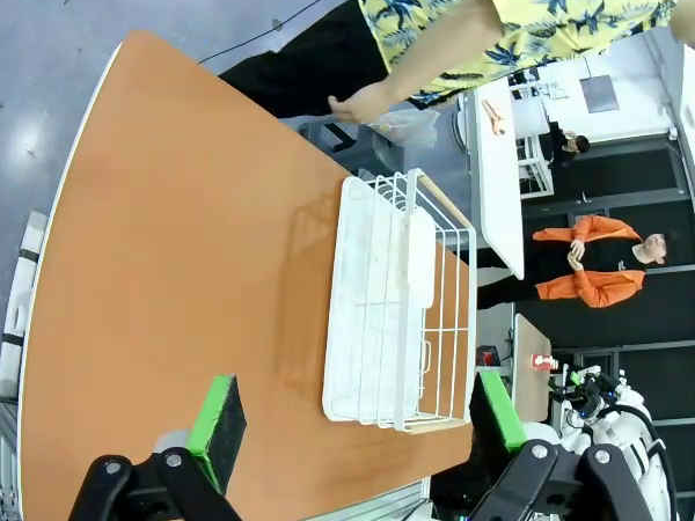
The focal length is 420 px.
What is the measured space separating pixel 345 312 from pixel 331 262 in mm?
86

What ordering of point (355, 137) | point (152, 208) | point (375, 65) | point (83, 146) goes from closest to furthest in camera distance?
point (83, 146), point (152, 208), point (375, 65), point (355, 137)

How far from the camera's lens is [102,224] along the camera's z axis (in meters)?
0.37

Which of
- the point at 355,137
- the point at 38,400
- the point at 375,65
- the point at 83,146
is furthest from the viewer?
the point at 355,137

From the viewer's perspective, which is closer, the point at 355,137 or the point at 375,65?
the point at 375,65

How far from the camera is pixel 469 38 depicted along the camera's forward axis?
61.9 cm

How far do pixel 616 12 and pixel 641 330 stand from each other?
4.66m

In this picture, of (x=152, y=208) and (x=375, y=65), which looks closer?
(x=152, y=208)

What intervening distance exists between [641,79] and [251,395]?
219.47 inches

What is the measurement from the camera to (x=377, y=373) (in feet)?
2.47

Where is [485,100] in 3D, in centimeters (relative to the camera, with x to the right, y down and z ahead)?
(60.7, -70.8, 169.0)

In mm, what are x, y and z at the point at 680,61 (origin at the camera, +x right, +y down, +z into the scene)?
(3538, -2144, 3078)

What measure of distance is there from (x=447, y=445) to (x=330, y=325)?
0.60 m

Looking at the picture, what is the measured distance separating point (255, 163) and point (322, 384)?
34.7cm

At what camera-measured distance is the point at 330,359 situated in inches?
25.53

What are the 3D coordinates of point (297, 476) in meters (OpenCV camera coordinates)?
(-0.075, 0.317, 0.560)

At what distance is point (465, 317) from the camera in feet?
3.92

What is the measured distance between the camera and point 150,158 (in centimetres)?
42.4

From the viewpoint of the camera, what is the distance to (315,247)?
652 millimetres

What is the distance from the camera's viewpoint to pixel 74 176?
1.141 ft

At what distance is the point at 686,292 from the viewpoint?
3.71 m

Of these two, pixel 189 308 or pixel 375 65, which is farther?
pixel 375 65

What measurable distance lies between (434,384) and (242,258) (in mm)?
639
